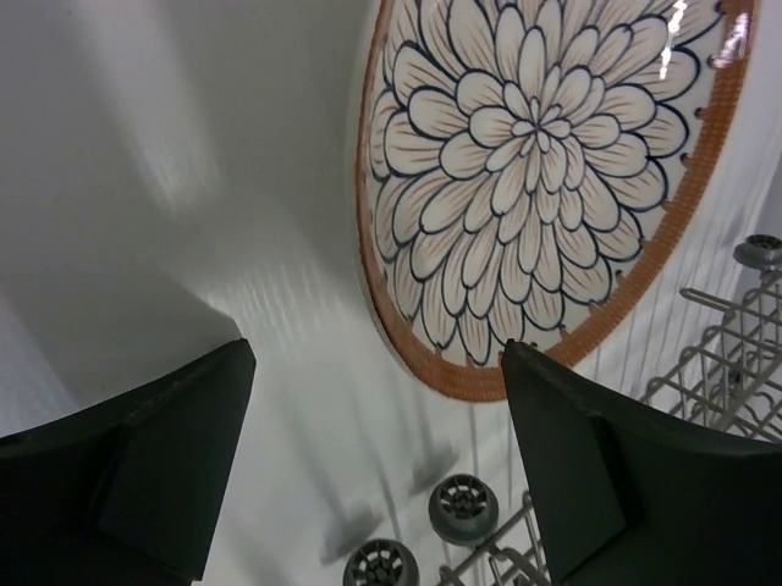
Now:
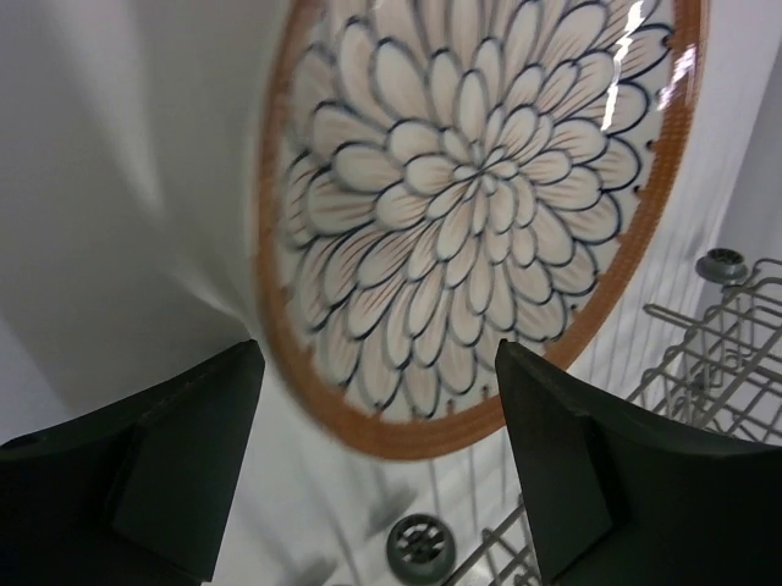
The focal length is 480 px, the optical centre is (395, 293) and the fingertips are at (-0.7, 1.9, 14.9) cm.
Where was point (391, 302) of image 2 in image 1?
[450, 250]
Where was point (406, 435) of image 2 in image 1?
[463, 376]
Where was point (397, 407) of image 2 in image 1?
[455, 350]
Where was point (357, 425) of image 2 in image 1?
[422, 358]
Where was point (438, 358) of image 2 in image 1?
[489, 311]
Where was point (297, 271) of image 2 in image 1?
[376, 200]
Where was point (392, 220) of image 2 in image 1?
[456, 168]
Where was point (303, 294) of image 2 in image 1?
[379, 224]
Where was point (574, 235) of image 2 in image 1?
[620, 201]
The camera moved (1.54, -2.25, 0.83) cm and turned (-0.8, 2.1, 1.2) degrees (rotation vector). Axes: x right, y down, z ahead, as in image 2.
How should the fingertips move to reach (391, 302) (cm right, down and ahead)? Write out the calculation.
In image 1: (450, 250)
Lens distortion: small
Corrected for the turn = (450, 250) rotated by (0.8, -2.1, -1.2) degrees = (431, 242)
Shift in y = 242 - 302 = -60 px
Pixels from centre = 242 - 293 = -51 px
Depth = (focal length × move down - pixels from centre × move ahead) / shift = (480 × (-2.25) - (-51) × 0.83) / (-60) = (-1080 - (-42.33)) / (-60) = -1037.67 / (-60) = 17.3 cm
Right of the camera = (x - centre x) × depth / focal length = (391 - 395) × 17.3 / 480 = -0.1 cm
Down from the camera = (y - centre y) × depth / focal length = (302 - 293) × 17.3 / 480 = 0.3 cm
Offset = (right, down, depth) - fingertips = (-0.1, 0.3, 17.3) - (-0.7, 1.9, 14.9) = (0.6, -1.6, 2.4) cm
Between the fingers? no
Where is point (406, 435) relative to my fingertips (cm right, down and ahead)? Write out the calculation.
In image 1: (463, 376)
Lens distortion: small
Corrected for the turn = (463, 376) rotated by (0.8, -2.1, -1.2) degrees = (447, 368)
Shift in y = 368 - 435 = -67 px
Pixels from centre = 368 - 293 = 75 px
Depth = (focal length × move down - pixels from centre × move ahead) / shift = (480 × (-2.25) - 75 × 0.83) / (-67) = (-1080 - 62.25) / (-67) = -1142.25 / (-67) = 17.0 cm
Right of the camera = (x - centre x) × depth / focal length = (406 - 395) × 17.0 / 480 = 0.4 cm
Down from the camera = (y - centre y) × depth / focal length = (435 - 293) × 17.0 / 480 = 5.0 cm
Offset = (right, down, depth) - fingertips = (0.4, 5.0, 17.0) - (-0.7, 1.9, 14.9) = (1.1, 3.1, 2.1) cm
Between the fingers? no
